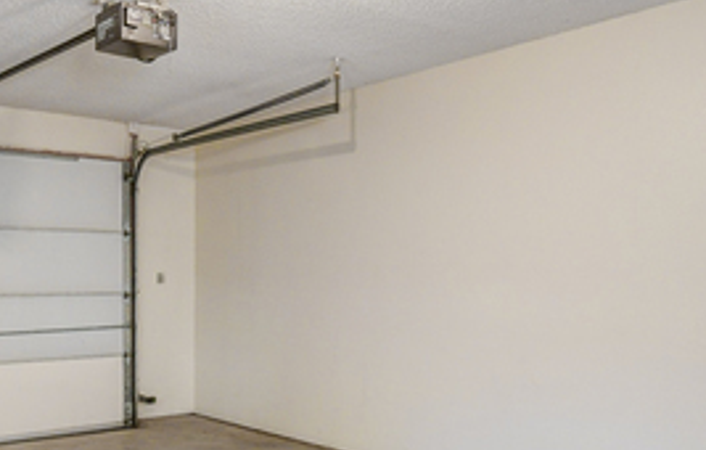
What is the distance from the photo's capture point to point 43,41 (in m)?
4.77

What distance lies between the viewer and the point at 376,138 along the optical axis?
18.8ft

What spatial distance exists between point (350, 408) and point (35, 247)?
118 inches

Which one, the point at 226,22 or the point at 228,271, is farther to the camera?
the point at 228,271

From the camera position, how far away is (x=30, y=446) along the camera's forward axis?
608 centimetres

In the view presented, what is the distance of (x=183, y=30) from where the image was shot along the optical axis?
455cm

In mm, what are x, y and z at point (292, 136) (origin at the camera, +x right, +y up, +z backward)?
(-490, 680, -6508)

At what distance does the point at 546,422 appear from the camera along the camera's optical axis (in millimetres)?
4430

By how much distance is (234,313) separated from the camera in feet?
23.3

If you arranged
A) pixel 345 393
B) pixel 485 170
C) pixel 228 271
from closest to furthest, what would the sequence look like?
pixel 485 170 < pixel 345 393 < pixel 228 271

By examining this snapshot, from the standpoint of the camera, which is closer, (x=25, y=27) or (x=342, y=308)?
(x=25, y=27)

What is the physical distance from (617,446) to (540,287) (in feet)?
3.24

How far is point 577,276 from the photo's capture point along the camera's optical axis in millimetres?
4352

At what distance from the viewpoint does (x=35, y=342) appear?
21.4 ft

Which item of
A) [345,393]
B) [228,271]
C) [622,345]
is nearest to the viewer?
[622,345]

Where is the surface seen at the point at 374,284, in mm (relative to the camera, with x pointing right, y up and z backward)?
(155, -453, -5679)

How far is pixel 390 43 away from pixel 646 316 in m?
2.12

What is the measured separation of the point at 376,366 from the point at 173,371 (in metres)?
2.66

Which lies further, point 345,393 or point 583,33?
point 345,393

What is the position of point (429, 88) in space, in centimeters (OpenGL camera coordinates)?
(50, 86, -533)

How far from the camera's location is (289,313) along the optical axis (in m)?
6.44

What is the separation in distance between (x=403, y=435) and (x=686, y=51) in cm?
295

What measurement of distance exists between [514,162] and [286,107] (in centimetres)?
225
